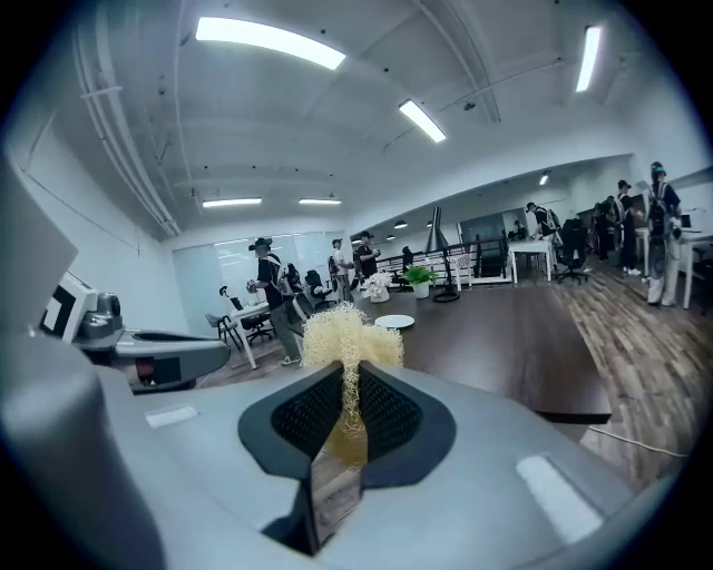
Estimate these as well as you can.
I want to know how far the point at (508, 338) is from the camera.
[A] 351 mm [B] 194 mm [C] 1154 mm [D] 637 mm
A
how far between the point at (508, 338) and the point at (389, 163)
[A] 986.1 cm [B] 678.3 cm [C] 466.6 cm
C
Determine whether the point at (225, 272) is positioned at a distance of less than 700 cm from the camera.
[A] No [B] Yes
B
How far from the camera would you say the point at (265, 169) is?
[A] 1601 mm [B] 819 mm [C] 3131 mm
C
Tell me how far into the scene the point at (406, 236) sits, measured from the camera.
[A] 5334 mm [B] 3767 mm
A
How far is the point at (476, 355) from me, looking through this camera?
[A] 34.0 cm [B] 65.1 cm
A
